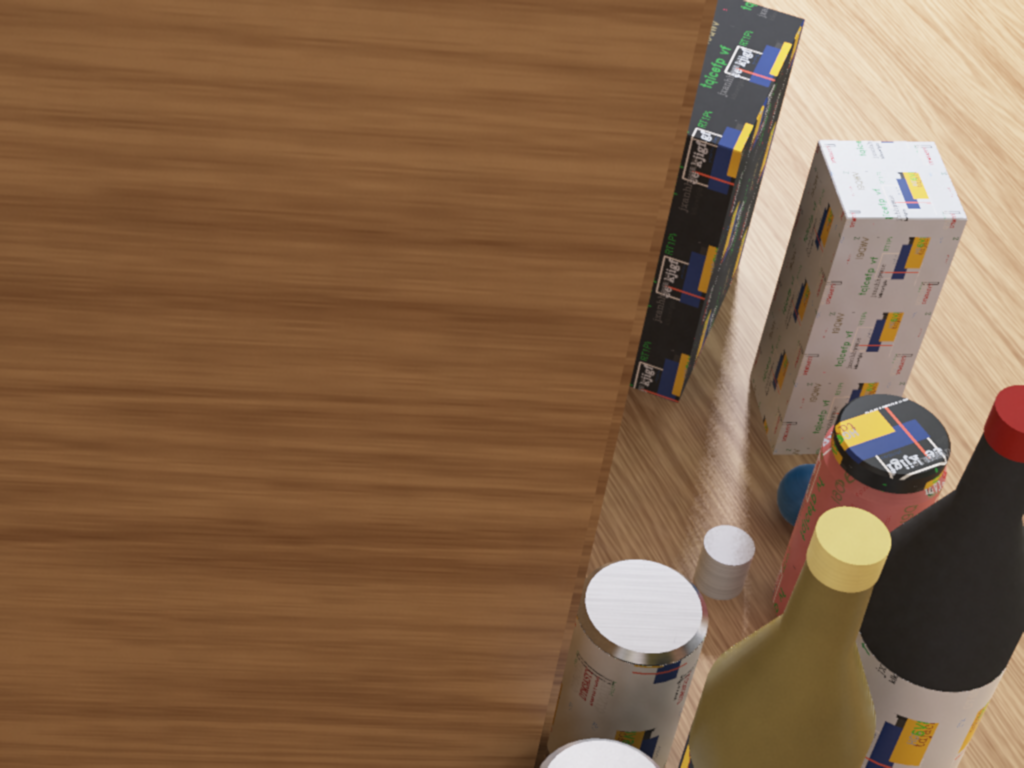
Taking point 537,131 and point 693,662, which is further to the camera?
point 693,662

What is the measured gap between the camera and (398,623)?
0.845 metres

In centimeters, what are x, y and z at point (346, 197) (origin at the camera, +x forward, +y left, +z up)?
(67.5, 5.7, 6.4)

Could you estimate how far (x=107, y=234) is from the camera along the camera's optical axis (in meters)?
0.682

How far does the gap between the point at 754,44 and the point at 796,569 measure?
12.50 inches

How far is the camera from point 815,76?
4.955 ft

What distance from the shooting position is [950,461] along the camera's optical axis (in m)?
1.235

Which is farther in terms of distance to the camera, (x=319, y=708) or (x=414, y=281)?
(x=319, y=708)

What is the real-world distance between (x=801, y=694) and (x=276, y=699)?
0.772ft

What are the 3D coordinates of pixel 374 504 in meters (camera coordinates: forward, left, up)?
(0.789, 0.055, -0.048)

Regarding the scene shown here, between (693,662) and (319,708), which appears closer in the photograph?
(319,708)

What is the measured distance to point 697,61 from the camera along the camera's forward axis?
644mm

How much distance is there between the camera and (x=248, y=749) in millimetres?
908

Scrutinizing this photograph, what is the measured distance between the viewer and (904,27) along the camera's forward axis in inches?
61.90

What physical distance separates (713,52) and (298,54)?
1.877 feet

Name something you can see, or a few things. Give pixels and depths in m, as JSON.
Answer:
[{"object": "box", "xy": [854, 285], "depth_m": 1.122}, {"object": "cylinder", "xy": [724, 562], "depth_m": 1.112}]

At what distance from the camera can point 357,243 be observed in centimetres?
69.0

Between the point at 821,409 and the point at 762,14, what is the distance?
0.243m
